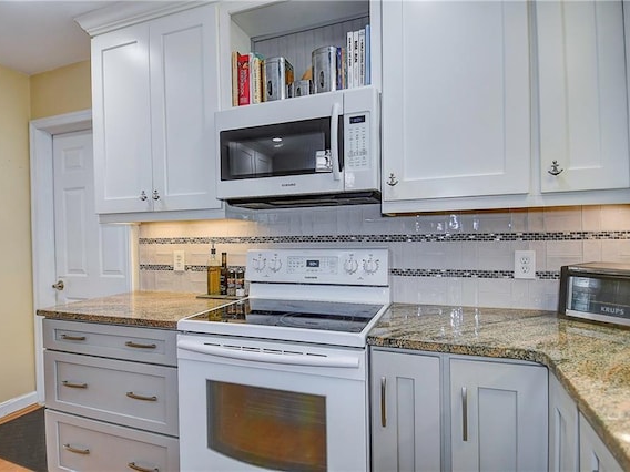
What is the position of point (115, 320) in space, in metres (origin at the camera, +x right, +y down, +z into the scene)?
(-0.85, 0.36, 1.69)

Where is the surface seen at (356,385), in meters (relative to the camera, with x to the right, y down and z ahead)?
(0.14, 0.49, 1.30)

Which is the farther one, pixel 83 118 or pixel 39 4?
pixel 83 118

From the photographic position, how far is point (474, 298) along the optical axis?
1.76m

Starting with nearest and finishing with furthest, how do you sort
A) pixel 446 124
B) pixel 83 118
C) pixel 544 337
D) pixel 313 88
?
1. pixel 544 337
2. pixel 446 124
3. pixel 313 88
4. pixel 83 118

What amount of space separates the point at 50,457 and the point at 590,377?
2.26 m

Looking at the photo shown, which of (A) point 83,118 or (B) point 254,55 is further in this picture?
(A) point 83,118

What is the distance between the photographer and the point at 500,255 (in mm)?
1720

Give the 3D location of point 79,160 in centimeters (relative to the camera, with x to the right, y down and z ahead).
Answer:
(-169, -54, 281)

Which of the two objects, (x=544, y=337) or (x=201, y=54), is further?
(x=201, y=54)

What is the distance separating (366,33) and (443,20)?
0.30 metres

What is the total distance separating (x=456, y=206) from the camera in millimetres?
1499

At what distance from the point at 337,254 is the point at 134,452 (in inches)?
48.5

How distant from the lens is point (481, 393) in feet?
3.96

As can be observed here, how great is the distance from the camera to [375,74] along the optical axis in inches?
62.8

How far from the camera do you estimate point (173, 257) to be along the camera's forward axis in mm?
2331

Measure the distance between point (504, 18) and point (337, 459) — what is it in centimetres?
165

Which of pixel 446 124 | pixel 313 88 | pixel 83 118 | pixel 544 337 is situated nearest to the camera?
pixel 544 337

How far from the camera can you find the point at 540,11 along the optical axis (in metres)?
1.38

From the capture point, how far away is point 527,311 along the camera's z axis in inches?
64.7

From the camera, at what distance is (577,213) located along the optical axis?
162 centimetres

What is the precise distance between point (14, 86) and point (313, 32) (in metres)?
2.26

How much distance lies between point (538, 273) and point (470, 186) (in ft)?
1.75
